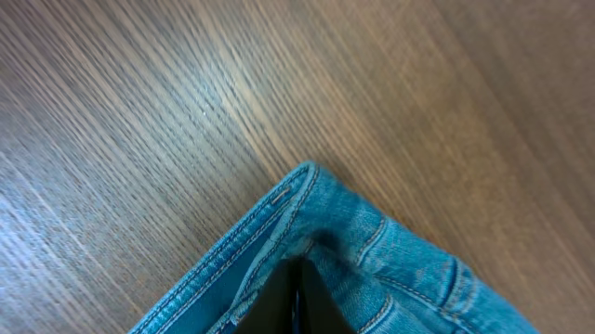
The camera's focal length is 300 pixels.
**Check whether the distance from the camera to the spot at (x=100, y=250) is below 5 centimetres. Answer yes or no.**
No.

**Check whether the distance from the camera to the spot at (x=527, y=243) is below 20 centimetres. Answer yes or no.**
Yes.

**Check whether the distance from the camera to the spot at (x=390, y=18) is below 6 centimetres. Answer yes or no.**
No.

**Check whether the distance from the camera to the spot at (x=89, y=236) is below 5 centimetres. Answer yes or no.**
No.

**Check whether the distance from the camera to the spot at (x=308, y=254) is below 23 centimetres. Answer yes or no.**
Yes.

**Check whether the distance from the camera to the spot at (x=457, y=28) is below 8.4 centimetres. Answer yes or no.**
No.

